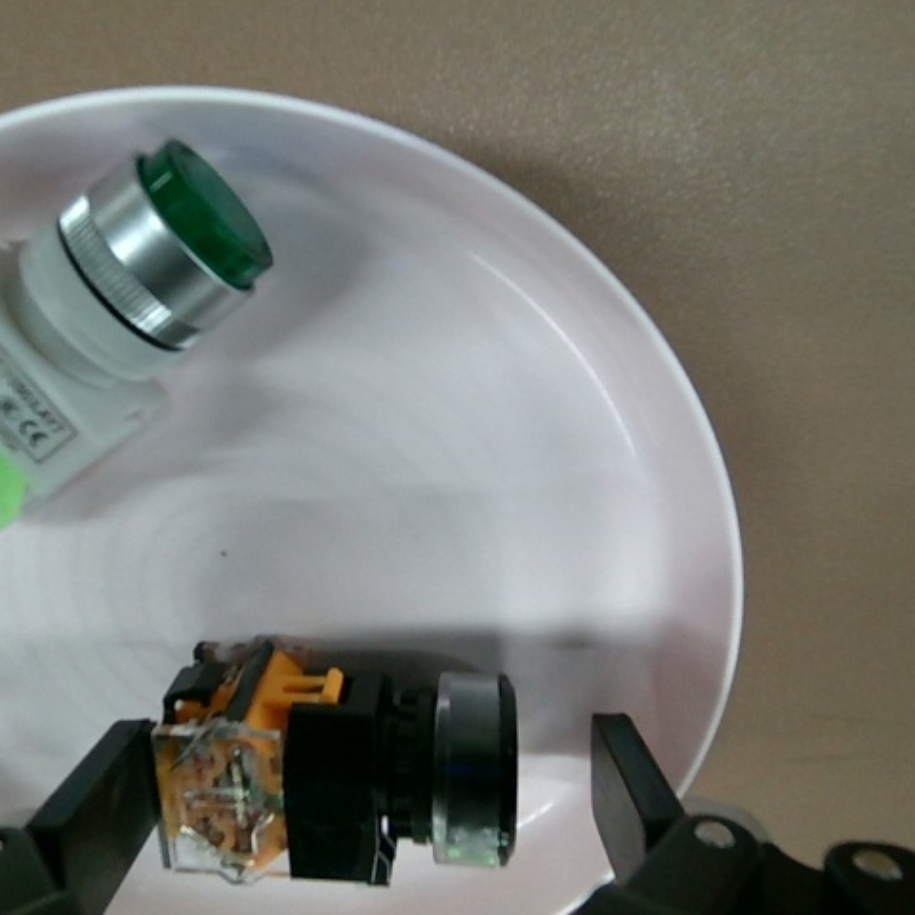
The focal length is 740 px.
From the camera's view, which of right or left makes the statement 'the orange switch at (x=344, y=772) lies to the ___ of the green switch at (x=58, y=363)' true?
right
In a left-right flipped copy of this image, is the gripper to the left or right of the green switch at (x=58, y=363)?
left
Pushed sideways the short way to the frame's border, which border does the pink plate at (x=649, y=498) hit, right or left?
right
